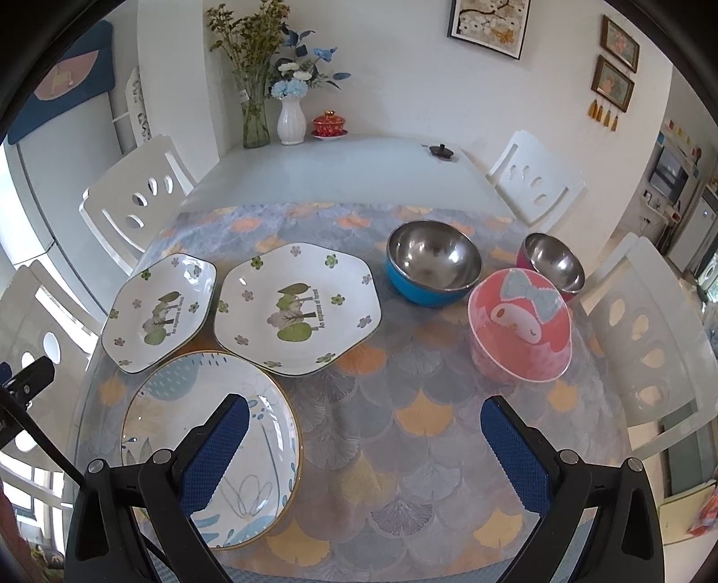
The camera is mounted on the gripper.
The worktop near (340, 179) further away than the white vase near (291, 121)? No.
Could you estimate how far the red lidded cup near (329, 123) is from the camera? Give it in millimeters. 688 millimeters.
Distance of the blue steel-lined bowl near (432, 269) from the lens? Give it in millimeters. 350 millimeters.
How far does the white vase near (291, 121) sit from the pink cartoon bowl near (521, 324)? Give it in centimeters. 81.0 centimeters.
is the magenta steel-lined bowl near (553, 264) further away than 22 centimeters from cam Yes.
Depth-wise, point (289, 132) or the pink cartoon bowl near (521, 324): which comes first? The pink cartoon bowl near (521, 324).
